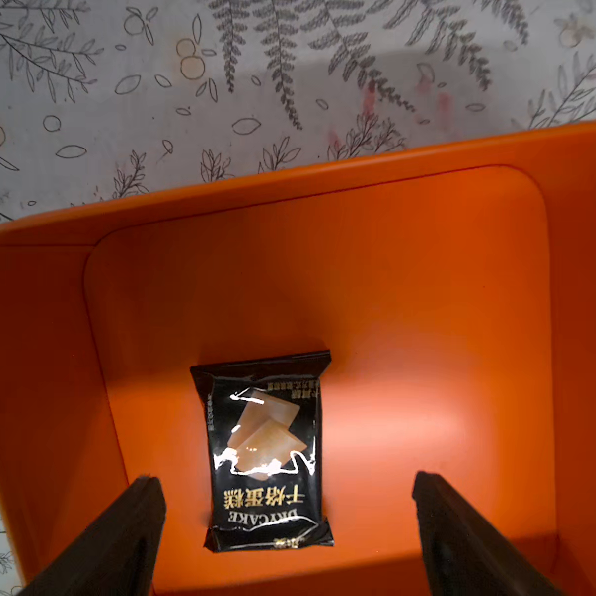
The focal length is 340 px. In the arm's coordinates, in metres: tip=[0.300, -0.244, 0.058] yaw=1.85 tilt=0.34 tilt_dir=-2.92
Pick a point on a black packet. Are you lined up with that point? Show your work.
Black packet: at (258, 396)
Where the gripper would land: (279, 430)
Offset right in the picture ≈ -0.008 m
Offset up in the picture ≈ 0.013 m
Picture right, in the arm's axes = (cos(yaw), sin(yaw)) = (cos(1.85), sin(1.85)) = (-0.276, 0.961)
Picture up, in the arm's axes = (-sin(yaw), cos(yaw)) = (-0.961, -0.276)
Move = offset right × picture right + offset up × picture up = -0.008 × (-0.276, 0.961) + 0.013 × (-0.961, -0.276) = (-0.010, -0.011) m
Goal = tip + move = (0.300, -0.244) + (-0.010, -0.011) = (0.290, -0.255) m
Distance to move = √((-0.010)² + (-0.011)²) = 0.015 m
Lined up (within 0.02 m)? 0.015 < 0.02, so yes
